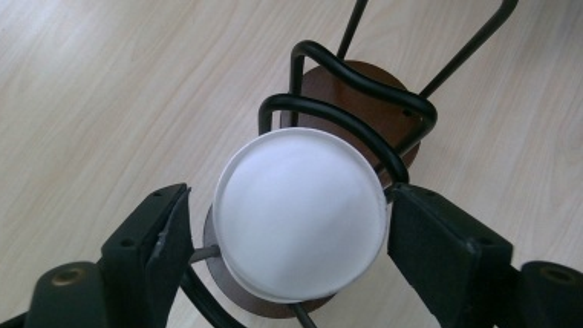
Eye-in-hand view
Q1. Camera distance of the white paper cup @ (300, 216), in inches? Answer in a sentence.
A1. The depth of the white paper cup @ (300, 216) is 4.4 in.

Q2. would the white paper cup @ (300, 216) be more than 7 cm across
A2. Nope.

